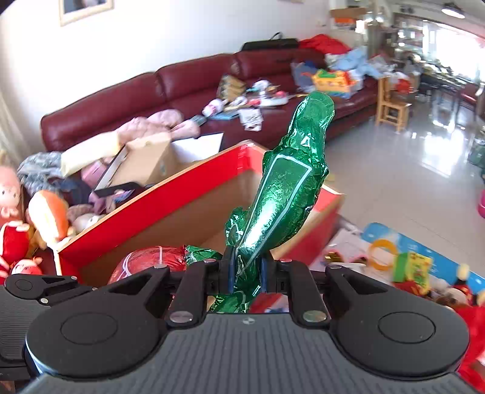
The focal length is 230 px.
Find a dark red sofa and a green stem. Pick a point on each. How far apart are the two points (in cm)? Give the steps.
Dark red sofa: at (187, 78), depth ≈ 150.1 cm
Green stem: at (282, 194), depth ≈ 10.6 cm
Difference across the image ≈ 101.2 cm
Depth difference = 150.1 − 10.6 = 139.5 cm
Straight-line distance = √(difference across the image² + depth difference²) = √(101.2² + 139.5²) = 172.3 cm
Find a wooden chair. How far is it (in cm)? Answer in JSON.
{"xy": [390, 103], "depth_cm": 206.7}
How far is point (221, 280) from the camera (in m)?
0.091
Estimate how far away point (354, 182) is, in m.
1.542
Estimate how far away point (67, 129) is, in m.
1.058
